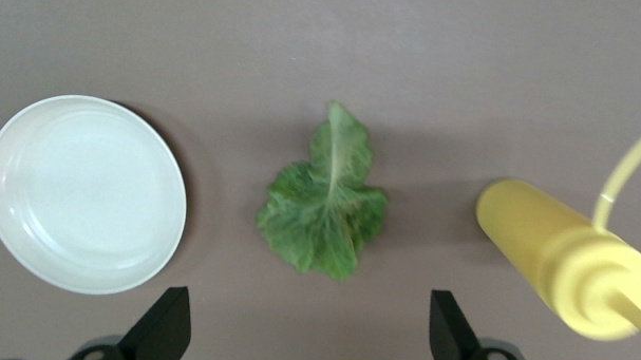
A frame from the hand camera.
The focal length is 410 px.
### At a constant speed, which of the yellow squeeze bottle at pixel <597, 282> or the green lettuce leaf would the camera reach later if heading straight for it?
The green lettuce leaf

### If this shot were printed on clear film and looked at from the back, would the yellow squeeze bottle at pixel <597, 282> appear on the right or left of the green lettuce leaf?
Left

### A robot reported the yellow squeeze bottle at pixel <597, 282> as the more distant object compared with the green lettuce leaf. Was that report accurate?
No

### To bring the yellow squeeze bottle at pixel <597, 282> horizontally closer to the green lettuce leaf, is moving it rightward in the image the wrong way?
Yes

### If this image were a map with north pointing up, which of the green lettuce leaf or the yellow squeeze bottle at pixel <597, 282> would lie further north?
The green lettuce leaf

